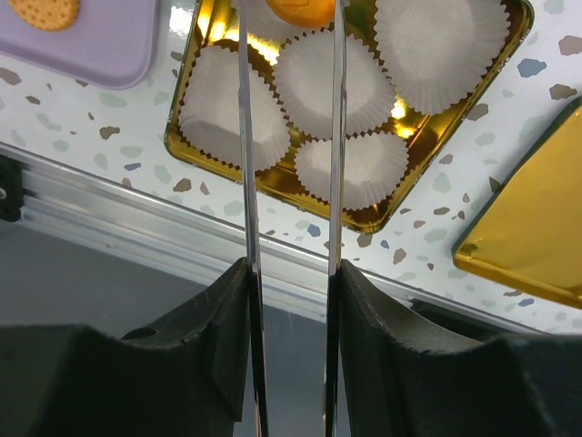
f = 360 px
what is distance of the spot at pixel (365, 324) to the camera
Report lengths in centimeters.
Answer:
8.3 centimeters
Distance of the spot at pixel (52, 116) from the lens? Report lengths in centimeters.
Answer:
29.1 centimeters
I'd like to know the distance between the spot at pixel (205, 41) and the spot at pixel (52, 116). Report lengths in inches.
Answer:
6.3 inches
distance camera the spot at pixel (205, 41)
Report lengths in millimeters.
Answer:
227 millimeters
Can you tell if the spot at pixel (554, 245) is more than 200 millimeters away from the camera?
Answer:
Yes
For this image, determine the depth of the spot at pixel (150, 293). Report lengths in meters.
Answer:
0.404 meters
